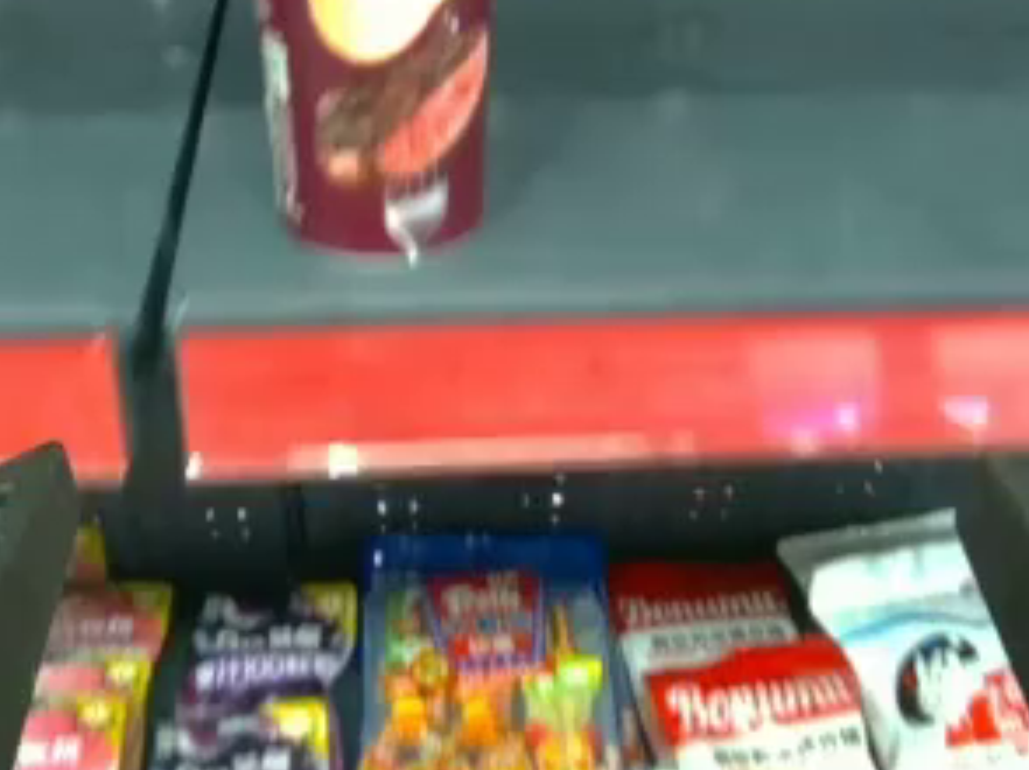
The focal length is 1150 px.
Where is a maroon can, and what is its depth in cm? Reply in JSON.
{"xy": [369, 68], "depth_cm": 30.0}
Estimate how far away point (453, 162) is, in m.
0.325
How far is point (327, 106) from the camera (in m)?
0.310
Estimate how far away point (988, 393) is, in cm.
33.2
